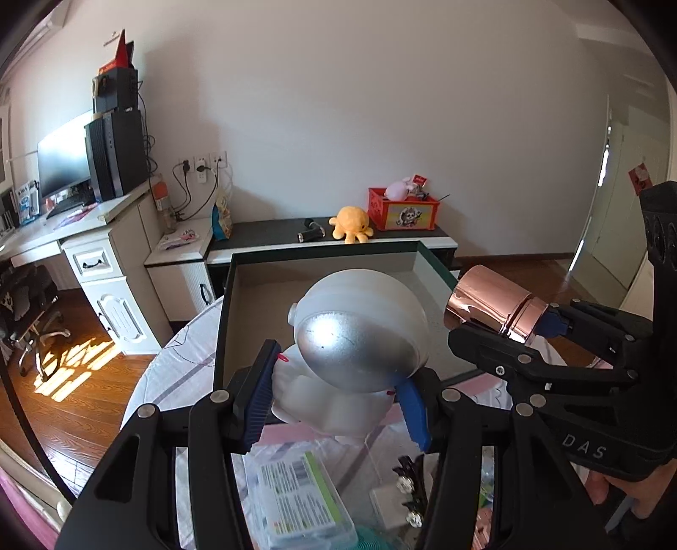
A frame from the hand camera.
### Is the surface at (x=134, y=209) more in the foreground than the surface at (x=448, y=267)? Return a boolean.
True

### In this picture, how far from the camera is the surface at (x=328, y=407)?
9.1 cm.

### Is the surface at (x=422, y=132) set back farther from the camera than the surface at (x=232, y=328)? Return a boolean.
True

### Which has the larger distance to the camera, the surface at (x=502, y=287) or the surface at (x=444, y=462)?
The surface at (x=502, y=287).

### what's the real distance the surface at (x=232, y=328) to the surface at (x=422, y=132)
140.1 cm.

